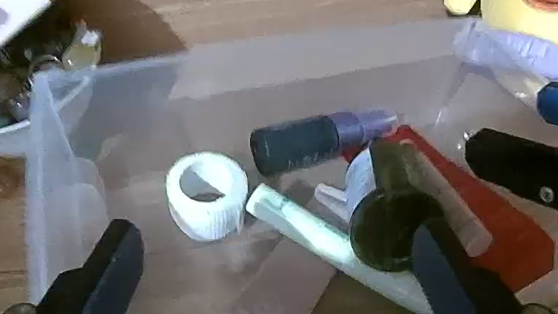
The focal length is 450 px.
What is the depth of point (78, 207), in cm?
19.3
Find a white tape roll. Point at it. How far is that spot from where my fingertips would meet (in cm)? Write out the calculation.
Where the fingertips would meet: at (277, 226), depth ~ 13.1 cm
White tape roll: at (201, 173), depth ~ 21.6 cm
Forward = object depth - fingertip depth = 21.6 - 13.1 = 8.5 cm
Right of the fingertips ~ -3.8 cm
Down from the fingertips ~ -0.4 cm
Straight-line distance = sqrt(forward**2 + right**2 + down**2) = sqrt(8.5**2 + (-3.8)**2 + (-0.4)**2) = 9.3 cm
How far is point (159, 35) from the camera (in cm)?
30.7
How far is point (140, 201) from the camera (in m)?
0.229
